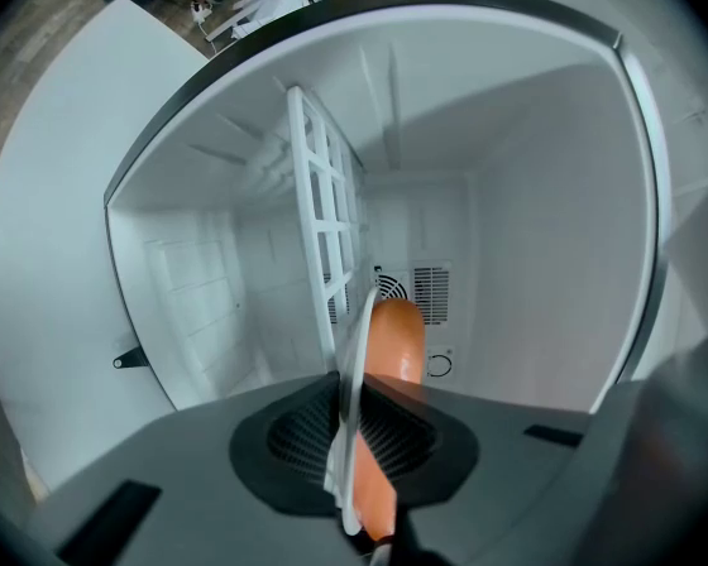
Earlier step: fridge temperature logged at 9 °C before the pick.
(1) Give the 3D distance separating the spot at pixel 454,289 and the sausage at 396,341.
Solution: About 17.9 cm.
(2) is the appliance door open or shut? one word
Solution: Open
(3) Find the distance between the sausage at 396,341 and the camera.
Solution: About 13.1 cm.
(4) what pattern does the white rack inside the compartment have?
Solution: It has an open grid of rectangular holes.
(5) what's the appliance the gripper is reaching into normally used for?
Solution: It looks like a fridge or freezer, used for keeping food cold.
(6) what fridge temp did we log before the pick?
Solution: 9 °C
